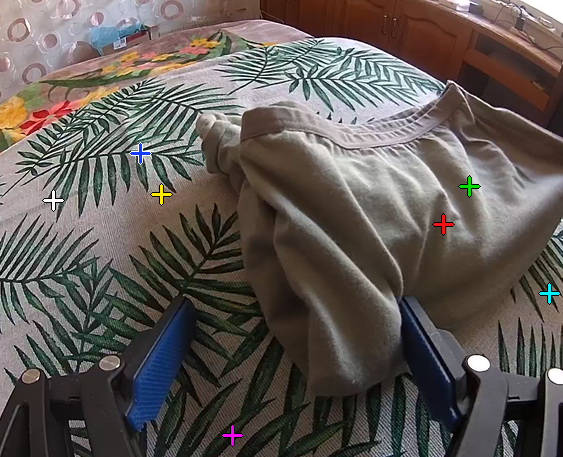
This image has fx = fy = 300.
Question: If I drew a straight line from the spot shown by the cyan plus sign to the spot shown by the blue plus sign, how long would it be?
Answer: 278 mm.

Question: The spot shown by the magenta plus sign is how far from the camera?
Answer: 95 mm.

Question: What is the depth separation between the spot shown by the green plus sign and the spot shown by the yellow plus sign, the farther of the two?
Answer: 42 mm.

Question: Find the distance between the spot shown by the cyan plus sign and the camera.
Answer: 124 mm.

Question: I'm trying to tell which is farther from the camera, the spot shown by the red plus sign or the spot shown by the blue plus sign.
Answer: The spot shown by the blue plus sign.

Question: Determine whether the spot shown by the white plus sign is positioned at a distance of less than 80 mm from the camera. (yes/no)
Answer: No.

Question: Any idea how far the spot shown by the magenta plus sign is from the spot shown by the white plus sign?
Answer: 181 mm.

